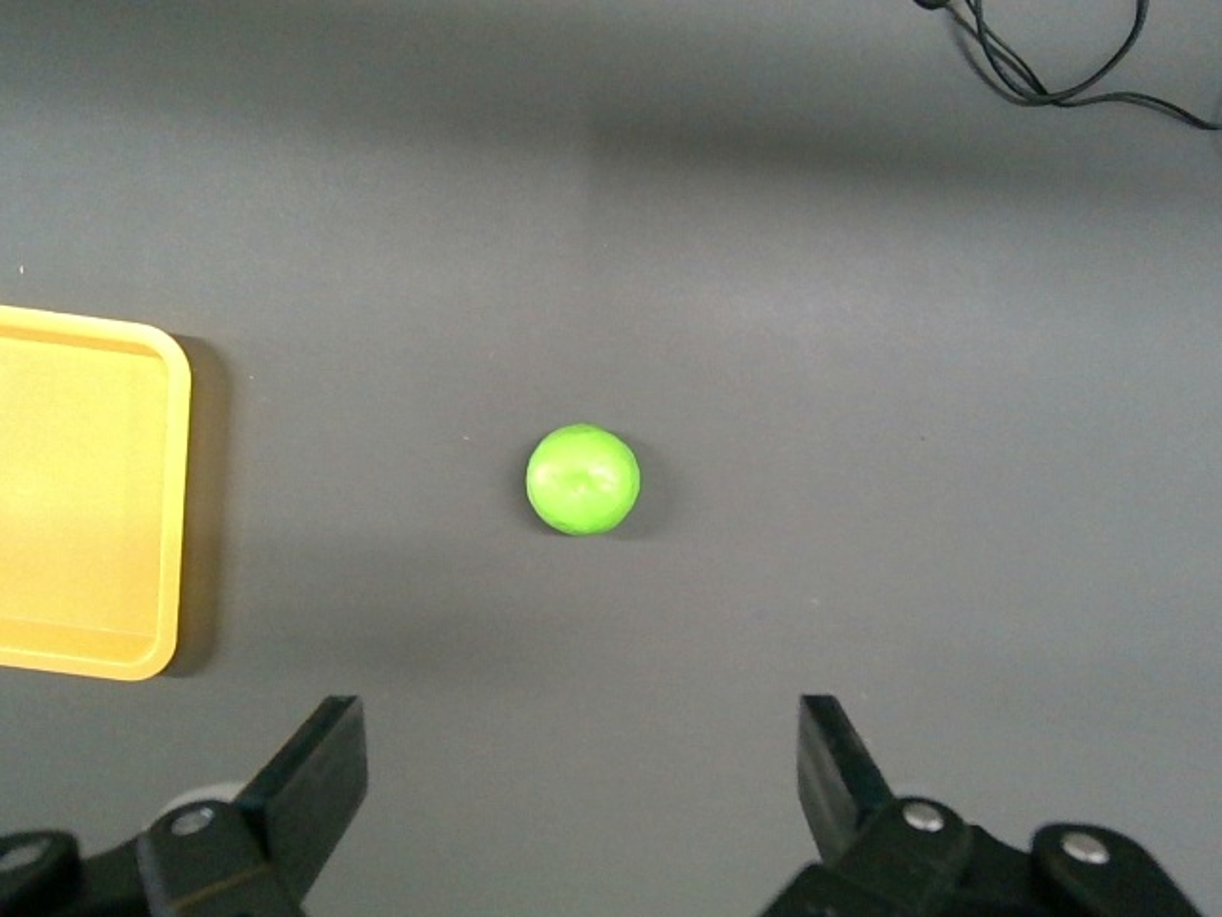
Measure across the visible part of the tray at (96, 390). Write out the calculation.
True span ≈ 26.3 cm
Edge pixels: (95, 319), (95, 675)
Span in the image = 675 - 319 = 356 px
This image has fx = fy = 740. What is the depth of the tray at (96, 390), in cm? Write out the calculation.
Depth = focal length * true span / span in the image = 740 * 26.3 / 356 = 54.7 cm
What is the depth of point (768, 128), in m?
0.518
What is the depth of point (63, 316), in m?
0.521
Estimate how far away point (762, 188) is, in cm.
52.4
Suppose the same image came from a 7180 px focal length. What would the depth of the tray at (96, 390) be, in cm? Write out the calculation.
Depth = focal length * true span / span in the image = 7180 * 26.3 / 356 = 530.4 cm
